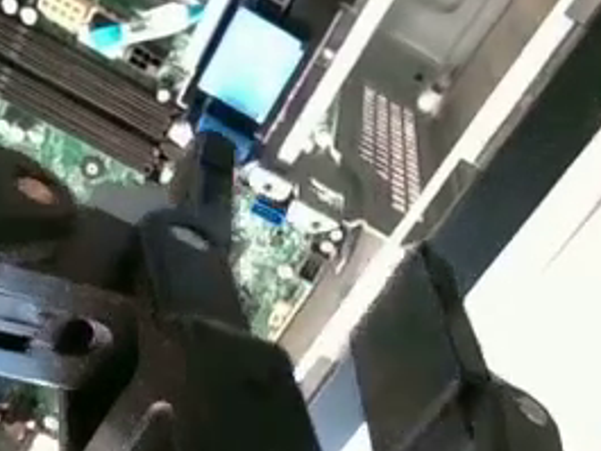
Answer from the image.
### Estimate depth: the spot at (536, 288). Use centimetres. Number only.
45.5

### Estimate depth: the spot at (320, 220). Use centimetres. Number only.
27.0

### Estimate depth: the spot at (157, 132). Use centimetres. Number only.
40.7

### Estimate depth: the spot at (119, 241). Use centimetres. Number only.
11.5

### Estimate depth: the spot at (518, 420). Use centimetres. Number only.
11.8

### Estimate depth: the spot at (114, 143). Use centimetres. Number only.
41.1

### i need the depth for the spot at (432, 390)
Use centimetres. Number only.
13.0

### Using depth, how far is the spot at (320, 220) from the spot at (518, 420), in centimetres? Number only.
15.6

